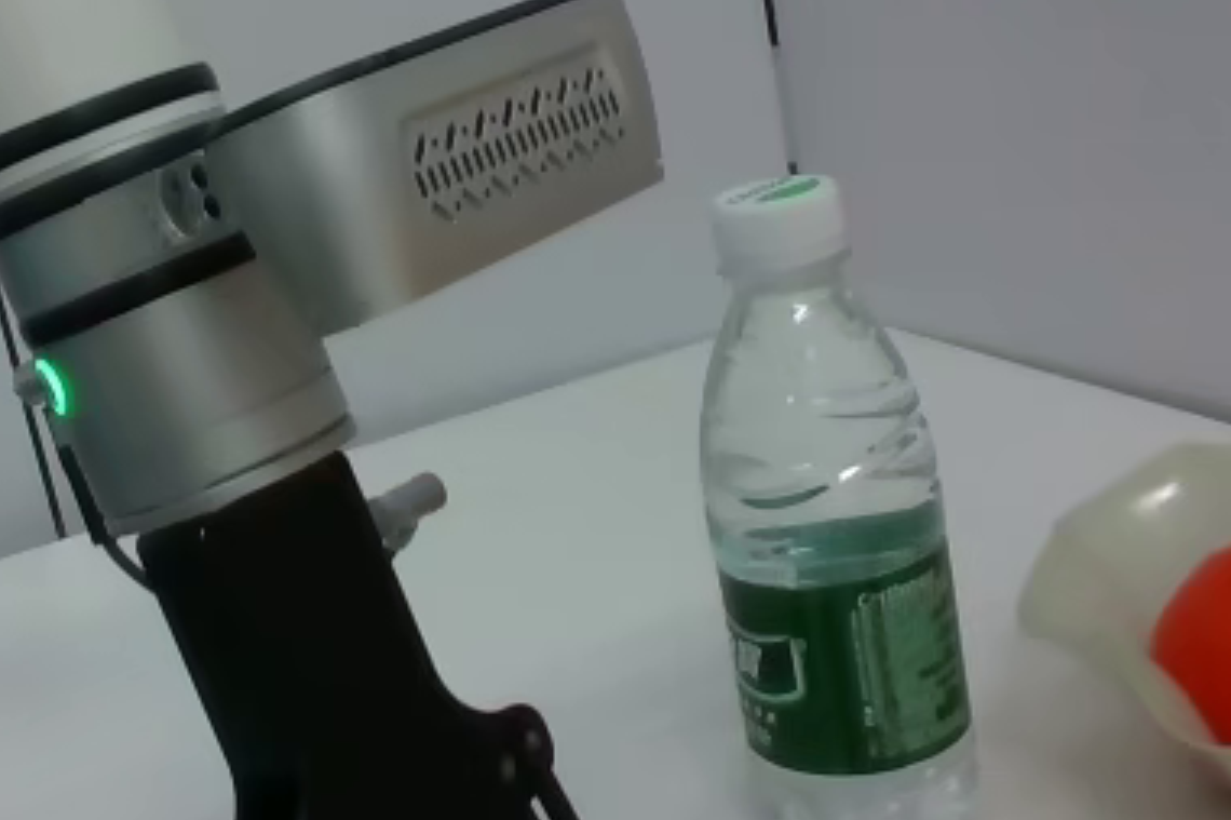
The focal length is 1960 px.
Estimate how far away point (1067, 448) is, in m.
0.774
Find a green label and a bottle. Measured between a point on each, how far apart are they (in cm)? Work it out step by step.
Green label: at (847, 669), depth ≈ 50.1 cm
Bottle: at (824, 494), depth ≈ 49.1 cm
Offset across the image ≈ 4.6 cm
Depth offset = 50.1 - 49.1 = 1.0 cm
Distance = √(offset across the image² + depth offset²) = √(4.6² + 1.0²) = 4.7 cm
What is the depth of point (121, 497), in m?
0.395
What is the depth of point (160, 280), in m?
0.385
